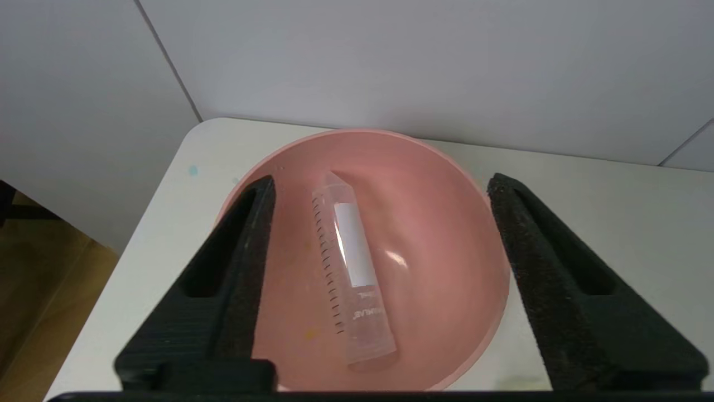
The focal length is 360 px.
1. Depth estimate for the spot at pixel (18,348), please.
90.7cm
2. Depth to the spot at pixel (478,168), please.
29.9cm
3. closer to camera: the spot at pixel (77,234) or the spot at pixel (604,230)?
the spot at pixel (604,230)
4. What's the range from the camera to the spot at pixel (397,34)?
23.1cm
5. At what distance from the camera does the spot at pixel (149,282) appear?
26.0cm
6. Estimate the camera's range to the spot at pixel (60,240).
106.2cm
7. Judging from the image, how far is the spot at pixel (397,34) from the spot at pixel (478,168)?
13.0cm
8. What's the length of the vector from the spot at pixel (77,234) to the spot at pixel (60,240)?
4.6cm
